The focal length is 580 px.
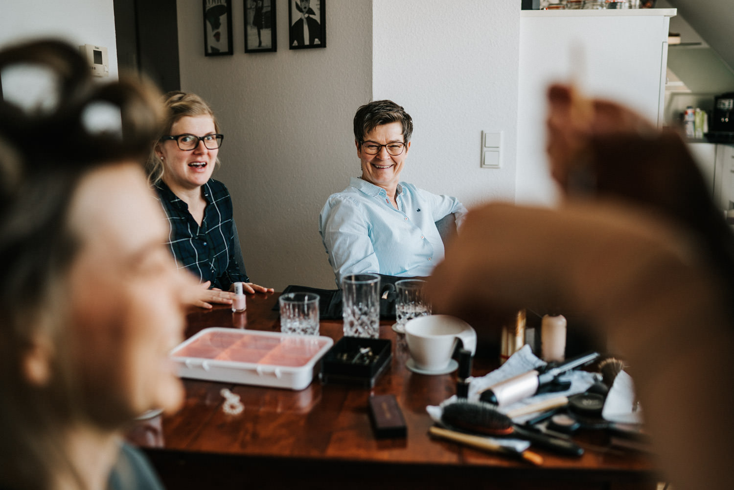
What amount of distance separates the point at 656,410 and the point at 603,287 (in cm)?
8

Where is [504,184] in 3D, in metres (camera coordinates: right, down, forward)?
(0.64, -0.28, 2.69)

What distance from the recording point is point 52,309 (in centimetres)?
45

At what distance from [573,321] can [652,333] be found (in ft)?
3.48

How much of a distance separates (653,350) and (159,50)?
3104mm

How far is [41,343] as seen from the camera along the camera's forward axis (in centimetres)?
46

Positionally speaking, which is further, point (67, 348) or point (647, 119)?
point (67, 348)

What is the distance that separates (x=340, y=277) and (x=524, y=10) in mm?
1523

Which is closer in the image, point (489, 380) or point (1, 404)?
point (1, 404)

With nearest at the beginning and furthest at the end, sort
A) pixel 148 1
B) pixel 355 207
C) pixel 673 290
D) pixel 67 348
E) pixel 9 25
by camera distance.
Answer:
pixel 673 290
pixel 67 348
pixel 9 25
pixel 355 207
pixel 148 1

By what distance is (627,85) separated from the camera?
8.89ft

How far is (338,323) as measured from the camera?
1.63 meters

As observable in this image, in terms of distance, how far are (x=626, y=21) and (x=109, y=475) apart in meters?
2.79

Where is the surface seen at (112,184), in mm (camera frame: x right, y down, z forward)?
(-217, -51, 491)

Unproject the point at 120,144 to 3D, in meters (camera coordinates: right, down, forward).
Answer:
(-0.22, -0.09, 0.51)

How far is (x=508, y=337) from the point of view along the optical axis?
130 centimetres

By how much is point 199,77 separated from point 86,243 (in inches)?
117

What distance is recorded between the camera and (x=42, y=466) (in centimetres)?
51

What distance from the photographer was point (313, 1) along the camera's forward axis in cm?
290

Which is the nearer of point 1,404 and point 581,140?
point 581,140

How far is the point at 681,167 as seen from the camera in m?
0.32

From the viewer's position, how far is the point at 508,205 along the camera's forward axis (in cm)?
34

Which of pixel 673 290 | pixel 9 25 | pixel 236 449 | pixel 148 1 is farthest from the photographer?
pixel 148 1
